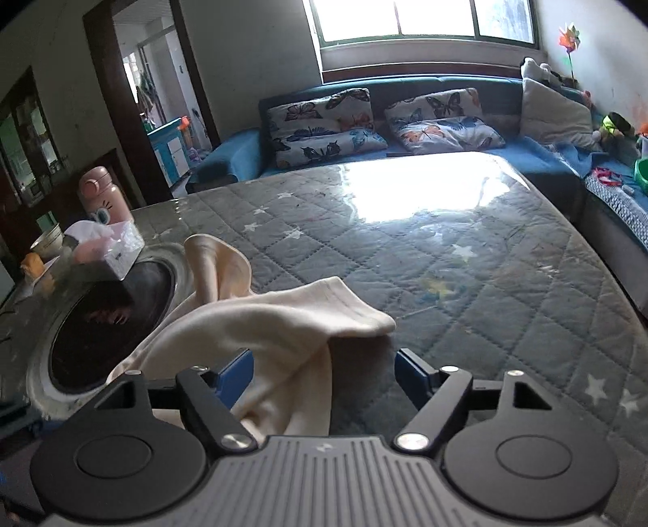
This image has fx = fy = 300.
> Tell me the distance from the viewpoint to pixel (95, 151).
Roughly 181.4 centimeters.
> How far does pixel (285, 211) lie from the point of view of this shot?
Roughly 41.1 centimeters.
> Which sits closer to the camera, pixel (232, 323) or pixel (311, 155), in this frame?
Pixel (232, 323).
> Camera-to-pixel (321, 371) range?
Roughly 19.4 centimeters.
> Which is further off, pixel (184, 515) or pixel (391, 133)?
Pixel (391, 133).
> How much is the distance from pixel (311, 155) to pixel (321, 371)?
Roughly 145.3 centimeters.
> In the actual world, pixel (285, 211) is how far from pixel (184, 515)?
Roughly 40.0 centimeters.
